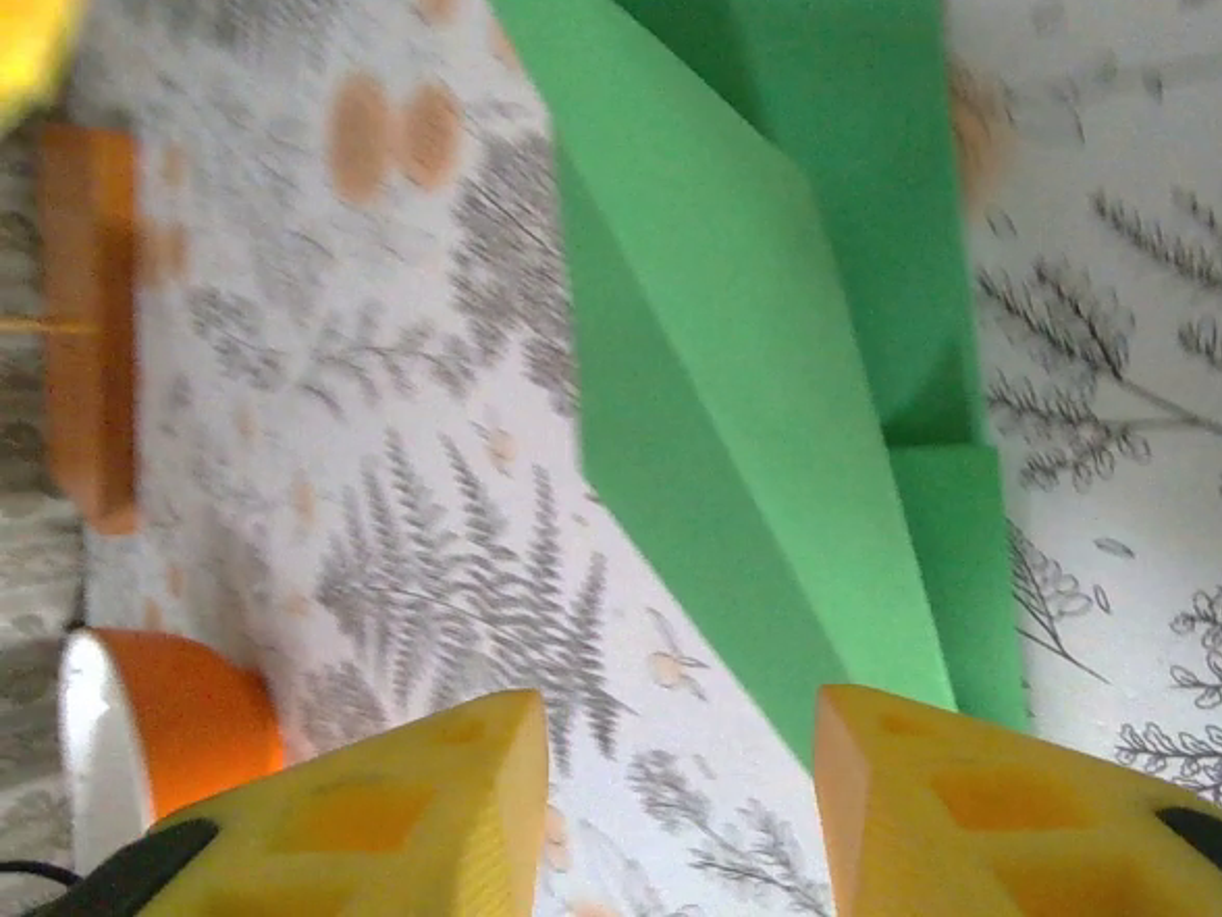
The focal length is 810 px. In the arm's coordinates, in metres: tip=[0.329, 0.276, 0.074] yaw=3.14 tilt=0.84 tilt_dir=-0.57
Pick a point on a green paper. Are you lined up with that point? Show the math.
Green paper: pixel (732, 437)
Spot straight below the gripper: (904, 624)
Error right in the picture ≈ -0.034 m
Error up in the picture ≈ 0.031 m
Picture right, in the arm's axes = (cos(yaw), sin(yaw)) = (cos(3.14), sin(3.14)) = (-1.000, 0.002)
Picture up, in the arm's axes = (-sin(yaw), cos(yaw)) = (-0.002, -1.000)
Move = error right * picture right + error up * picture up = -0.034 * (-1.000, 0.002) + 0.031 * (-0.002, -1.000) = (0.034, -0.031) m
Goal = tip + move = (0.329, 0.276) + (0.034, -0.031) = (0.363, 0.245) m
Distance to move = sqrt(0.034^2 + (-0.031)^2) = 0.046 m
Lined up (within 0.02 m)? 0.046 >= 0.02, so no
